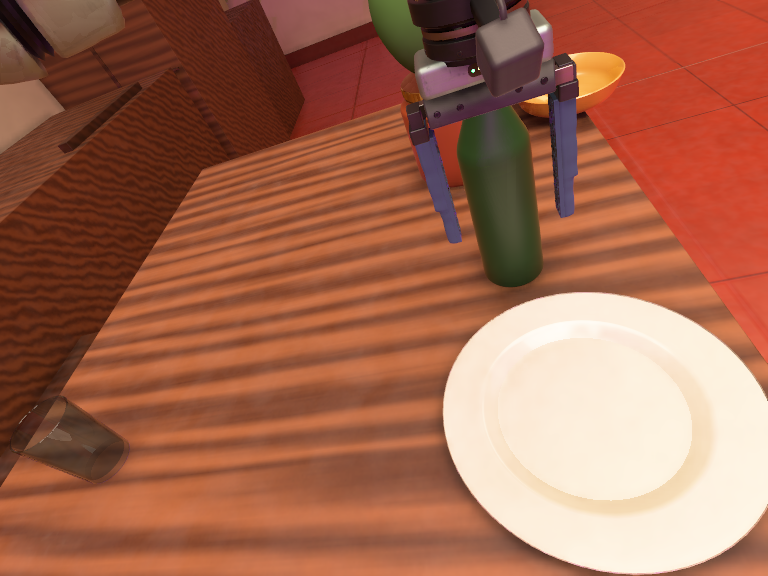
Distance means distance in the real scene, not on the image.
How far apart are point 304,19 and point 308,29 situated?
9.4cm

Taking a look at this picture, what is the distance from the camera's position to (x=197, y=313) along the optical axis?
70.3cm

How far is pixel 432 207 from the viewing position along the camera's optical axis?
689mm

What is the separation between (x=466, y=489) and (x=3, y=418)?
1217mm

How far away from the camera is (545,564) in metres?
0.324

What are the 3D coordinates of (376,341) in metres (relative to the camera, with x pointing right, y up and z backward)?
(-0.009, -0.067, -0.533)

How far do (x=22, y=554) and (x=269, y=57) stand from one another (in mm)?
3397

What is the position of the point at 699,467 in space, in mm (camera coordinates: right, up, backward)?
(239, -136, -324)

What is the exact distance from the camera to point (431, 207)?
2.264 feet

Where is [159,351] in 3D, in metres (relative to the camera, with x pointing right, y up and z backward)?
(-0.351, -0.099, -0.667)

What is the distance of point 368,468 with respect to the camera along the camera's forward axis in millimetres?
423

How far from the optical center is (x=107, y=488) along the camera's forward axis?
0.514 metres

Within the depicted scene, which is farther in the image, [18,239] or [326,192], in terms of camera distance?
[18,239]

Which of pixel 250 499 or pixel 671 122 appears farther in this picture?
pixel 671 122

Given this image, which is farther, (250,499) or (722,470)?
(250,499)

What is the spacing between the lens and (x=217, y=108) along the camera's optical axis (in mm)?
2284

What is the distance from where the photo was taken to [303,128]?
327.4cm

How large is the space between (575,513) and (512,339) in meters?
0.172

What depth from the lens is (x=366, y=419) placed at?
46.2cm

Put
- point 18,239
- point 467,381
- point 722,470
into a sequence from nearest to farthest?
1. point 722,470
2. point 467,381
3. point 18,239

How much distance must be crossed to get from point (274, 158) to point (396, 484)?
0.865 metres

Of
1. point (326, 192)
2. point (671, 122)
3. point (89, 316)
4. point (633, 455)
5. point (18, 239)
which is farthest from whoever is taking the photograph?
point (671, 122)

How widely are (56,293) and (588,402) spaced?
1.422 m
